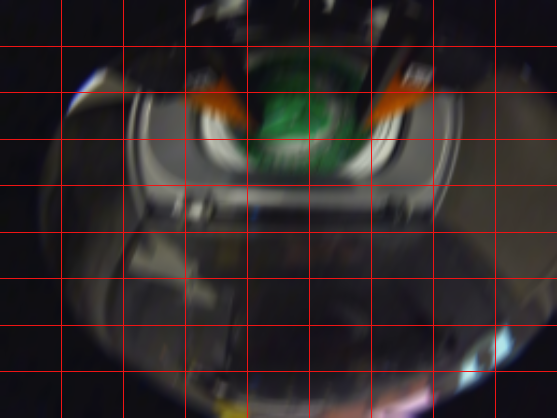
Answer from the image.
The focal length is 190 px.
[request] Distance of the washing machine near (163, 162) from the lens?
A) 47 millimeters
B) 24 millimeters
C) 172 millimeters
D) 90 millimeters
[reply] C) 172 millimeters
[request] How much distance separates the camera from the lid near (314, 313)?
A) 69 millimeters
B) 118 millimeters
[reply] B) 118 millimeters
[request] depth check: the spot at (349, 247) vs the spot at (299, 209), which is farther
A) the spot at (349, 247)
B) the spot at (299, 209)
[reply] B) the spot at (299, 209)
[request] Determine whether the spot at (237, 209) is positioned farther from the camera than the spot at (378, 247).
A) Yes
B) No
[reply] A) Yes
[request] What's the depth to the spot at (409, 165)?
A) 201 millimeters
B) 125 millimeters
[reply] A) 201 millimeters
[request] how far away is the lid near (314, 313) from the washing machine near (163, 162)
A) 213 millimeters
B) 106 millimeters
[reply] A) 213 millimeters
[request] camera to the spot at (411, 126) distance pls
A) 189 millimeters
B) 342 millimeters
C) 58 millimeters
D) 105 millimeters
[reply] A) 189 millimeters
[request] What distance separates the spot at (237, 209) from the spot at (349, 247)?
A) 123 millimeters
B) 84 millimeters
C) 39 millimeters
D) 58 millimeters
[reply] A) 123 millimeters
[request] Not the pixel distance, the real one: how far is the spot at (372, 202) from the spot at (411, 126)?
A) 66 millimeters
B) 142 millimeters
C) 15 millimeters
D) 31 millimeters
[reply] B) 142 millimeters
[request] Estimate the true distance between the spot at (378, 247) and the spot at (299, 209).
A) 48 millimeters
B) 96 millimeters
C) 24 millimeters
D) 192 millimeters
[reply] B) 96 millimeters
